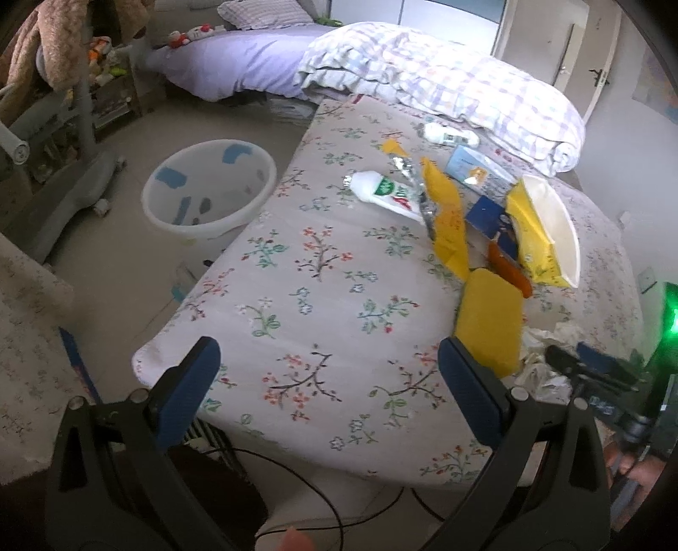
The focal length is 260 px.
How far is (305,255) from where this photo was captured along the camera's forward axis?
0.754ft

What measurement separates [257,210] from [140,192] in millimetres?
737

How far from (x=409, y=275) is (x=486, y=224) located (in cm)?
12.1

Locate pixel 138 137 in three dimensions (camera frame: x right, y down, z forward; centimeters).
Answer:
(-95.1, -64.8, 92.3)

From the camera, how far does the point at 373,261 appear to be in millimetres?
234

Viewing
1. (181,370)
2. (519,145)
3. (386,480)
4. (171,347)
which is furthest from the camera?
(519,145)

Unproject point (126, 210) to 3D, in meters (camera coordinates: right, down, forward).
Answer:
(-0.658, -0.184, 0.649)

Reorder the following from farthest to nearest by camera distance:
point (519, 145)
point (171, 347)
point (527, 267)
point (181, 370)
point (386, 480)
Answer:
point (519, 145)
point (527, 267)
point (171, 347)
point (386, 480)
point (181, 370)

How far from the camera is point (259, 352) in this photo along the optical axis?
17.6 cm

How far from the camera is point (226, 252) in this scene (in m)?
0.24

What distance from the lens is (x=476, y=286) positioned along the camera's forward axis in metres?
0.20

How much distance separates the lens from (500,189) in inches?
11.32

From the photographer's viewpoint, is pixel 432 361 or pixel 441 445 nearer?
pixel 441 445

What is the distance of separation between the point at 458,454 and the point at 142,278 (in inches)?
27.39

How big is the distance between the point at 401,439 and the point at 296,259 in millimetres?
169

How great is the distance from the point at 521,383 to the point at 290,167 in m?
0.35

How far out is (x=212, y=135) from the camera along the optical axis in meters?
0.91

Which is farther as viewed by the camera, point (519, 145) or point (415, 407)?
point (519, 145)

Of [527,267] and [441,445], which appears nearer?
[441,445]

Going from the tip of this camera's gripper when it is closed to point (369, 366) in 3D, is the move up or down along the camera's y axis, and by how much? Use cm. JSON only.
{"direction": "down", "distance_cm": 3.8}

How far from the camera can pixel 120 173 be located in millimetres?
755

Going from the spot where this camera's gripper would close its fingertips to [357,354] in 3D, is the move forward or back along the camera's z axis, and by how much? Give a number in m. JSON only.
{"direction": "forward", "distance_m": 0.054}

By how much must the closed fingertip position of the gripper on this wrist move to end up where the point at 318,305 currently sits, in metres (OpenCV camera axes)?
(-0.008, -0.004, 0.073)

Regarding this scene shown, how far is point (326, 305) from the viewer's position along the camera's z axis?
0.20m

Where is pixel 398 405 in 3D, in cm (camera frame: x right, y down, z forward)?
(5.0, 9.9, 16.3)

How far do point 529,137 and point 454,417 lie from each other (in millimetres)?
509

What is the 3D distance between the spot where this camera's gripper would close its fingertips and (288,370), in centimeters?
6.3
